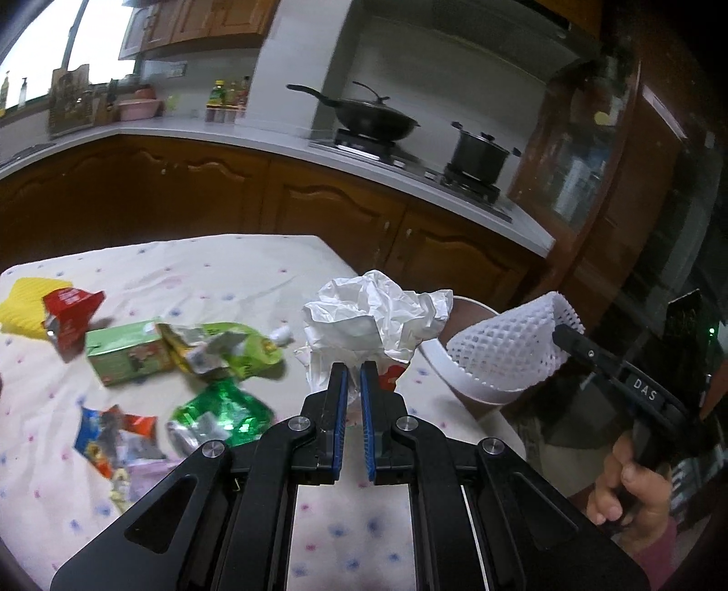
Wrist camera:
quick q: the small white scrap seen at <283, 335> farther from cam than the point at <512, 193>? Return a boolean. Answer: False
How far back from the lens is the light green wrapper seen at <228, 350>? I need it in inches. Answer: 9.4 inches
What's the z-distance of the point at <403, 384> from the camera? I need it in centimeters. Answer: 29.9 centimeters
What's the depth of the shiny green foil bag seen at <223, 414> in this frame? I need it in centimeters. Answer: 18.7 centimeters
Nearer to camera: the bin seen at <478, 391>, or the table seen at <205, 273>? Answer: The bin
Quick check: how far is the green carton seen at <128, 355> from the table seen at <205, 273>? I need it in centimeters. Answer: 18.6 centimeters
